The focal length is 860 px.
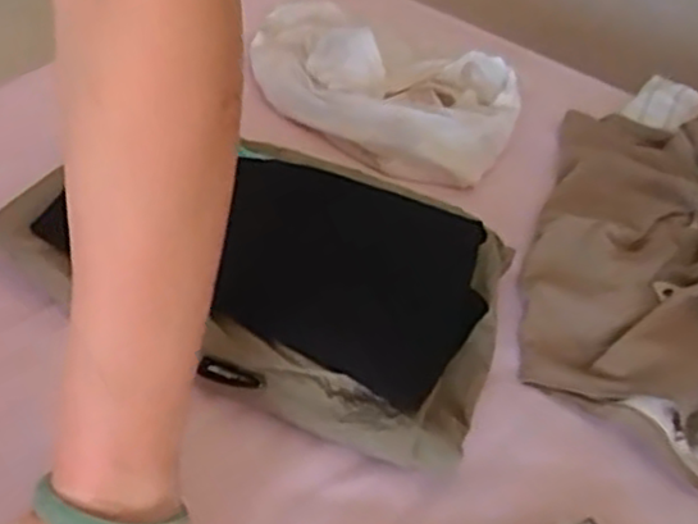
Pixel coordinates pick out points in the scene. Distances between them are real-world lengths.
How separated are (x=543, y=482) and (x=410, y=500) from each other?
0.249 feet

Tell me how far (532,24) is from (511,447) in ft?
3.019

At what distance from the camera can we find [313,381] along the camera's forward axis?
18.37 inches

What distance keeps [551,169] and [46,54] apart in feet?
3.848

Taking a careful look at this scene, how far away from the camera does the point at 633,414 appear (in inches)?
20.47

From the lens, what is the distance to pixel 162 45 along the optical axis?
282 millimetres

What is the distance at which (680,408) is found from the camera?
519mm

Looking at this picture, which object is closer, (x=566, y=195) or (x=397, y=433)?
(x=397, y=433)

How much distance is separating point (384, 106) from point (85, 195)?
37.5 cm

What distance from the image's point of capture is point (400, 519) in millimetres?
449

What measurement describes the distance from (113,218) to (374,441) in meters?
0.215

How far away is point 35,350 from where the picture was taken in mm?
468

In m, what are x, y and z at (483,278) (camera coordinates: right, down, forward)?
(0.078, 0.008, 0.537)

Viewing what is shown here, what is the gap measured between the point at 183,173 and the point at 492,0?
1.070m

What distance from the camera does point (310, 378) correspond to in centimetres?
46.7

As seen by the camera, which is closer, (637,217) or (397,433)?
(397,433)

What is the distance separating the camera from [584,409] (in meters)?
0.532

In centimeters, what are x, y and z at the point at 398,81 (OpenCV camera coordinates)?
(3.9, -14.9, 71.1)

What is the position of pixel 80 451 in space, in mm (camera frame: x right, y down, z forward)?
(-107, 75, 337)

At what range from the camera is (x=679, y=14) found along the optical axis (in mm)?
1210
